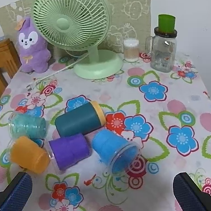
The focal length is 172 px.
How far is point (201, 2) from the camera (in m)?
0.42
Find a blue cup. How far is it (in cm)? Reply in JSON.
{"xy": [114, 150], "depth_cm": 30.3}
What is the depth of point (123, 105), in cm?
46.1
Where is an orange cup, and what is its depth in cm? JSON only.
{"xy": [29, 155], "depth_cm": 33.2}
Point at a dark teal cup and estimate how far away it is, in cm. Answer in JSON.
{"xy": [79, 121], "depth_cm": 38.2}
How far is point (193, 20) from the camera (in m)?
0.49
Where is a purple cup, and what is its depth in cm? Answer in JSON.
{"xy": [70, 150], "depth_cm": 32.9}
